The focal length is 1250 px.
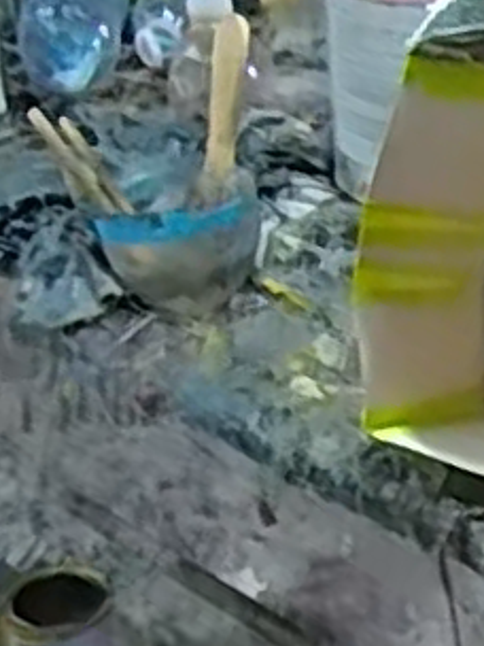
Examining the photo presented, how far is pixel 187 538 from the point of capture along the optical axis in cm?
163.1

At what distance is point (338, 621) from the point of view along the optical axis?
4.696ft

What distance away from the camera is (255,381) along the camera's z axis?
0.569 metres

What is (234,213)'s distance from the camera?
605mm

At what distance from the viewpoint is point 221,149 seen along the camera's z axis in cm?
64.1

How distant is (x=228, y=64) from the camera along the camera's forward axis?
0.634m

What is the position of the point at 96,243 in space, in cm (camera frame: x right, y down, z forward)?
(-7.3, -4.1, 64.4)

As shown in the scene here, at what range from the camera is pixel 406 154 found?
43.5 centimetres

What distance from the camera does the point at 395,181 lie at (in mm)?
440

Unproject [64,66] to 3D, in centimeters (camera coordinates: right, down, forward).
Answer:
(-13.1, -19.0, 93.8)

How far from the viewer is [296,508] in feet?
5.138

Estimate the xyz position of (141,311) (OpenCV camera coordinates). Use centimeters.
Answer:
(-4.9, -0.6, 63.1)
